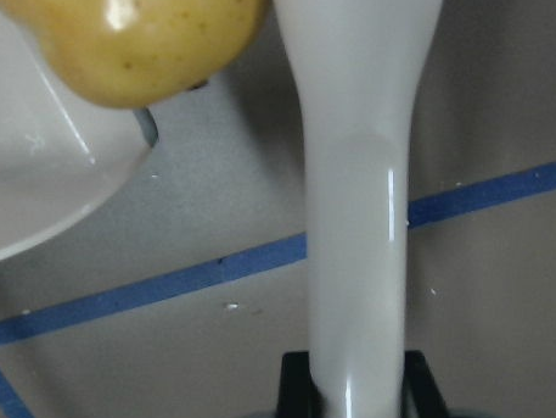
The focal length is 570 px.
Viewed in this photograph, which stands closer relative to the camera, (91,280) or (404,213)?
(404,213)

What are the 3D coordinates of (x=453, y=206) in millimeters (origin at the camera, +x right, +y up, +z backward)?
(57, 1, -182)

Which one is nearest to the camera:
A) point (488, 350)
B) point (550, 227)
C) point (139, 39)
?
point (139, 39)

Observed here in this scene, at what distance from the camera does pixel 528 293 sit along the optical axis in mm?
198

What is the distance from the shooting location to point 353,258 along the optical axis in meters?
0.129

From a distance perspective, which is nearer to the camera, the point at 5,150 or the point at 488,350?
the point at 5,150

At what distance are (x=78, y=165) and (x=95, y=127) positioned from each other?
13 mm

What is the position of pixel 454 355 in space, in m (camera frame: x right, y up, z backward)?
(0.066, -0.055, -0.211)

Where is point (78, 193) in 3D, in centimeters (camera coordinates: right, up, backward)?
(-6.0, 0.5, -17.3)

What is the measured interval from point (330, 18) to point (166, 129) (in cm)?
7.5

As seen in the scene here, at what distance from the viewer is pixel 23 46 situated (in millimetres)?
156

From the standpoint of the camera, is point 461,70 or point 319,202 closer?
point 319,202

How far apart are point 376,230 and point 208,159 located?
0.223 ft

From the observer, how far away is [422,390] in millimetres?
134

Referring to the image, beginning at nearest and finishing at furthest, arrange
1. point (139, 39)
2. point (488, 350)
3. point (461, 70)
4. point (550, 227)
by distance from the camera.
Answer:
point (139, 39)
point (461, 70)
point (550, 227)
point (488, 350)

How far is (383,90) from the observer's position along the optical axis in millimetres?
119

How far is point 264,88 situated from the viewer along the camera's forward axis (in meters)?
0.164

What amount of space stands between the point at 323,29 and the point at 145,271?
4.45 inches

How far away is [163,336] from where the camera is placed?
0.682 feet

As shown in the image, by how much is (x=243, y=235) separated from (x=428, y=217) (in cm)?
6.1

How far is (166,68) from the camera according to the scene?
120mm

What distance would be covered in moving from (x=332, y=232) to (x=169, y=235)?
76mm

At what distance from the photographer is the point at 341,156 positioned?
0.124 metres
